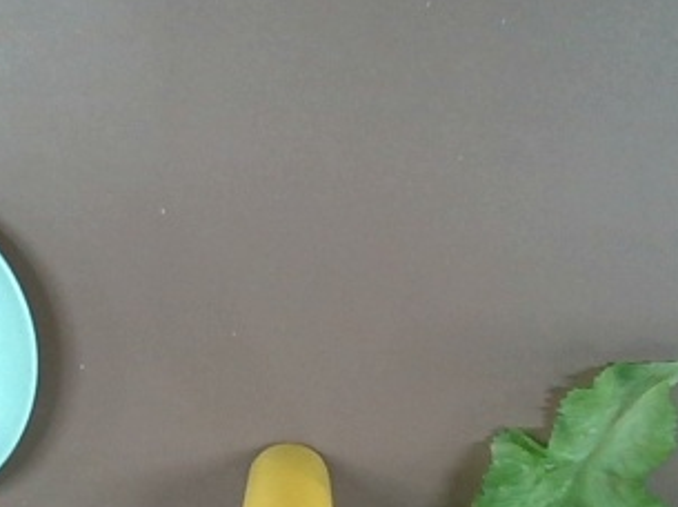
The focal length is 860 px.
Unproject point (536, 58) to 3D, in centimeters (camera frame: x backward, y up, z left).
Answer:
(-47.6, 10.0, -10.2)

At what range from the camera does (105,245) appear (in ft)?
1.568

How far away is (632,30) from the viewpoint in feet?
1.563

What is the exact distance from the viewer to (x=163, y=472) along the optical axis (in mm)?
495

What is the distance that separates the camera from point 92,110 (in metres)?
0.470

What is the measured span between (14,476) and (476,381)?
0.280 m

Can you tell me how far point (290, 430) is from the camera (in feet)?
1.623

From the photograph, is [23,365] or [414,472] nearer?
[23,365]

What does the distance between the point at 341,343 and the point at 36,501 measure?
20.8 cm

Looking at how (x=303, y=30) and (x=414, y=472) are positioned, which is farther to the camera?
(x=414, y=472)

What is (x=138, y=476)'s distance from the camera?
0.494 m

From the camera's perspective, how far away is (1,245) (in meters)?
0.476

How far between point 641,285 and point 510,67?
0.139 m

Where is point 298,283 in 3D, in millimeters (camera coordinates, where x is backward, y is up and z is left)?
(-485, -17, 23)

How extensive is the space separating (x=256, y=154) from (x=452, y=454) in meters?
0.205

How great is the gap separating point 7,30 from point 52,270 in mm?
133

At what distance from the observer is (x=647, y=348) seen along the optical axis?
49.7cm

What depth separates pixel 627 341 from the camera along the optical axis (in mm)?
496

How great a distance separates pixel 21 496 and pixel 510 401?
0.971 ft

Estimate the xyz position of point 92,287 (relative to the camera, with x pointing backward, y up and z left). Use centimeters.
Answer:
(-48.0, -2.0, 14.1)
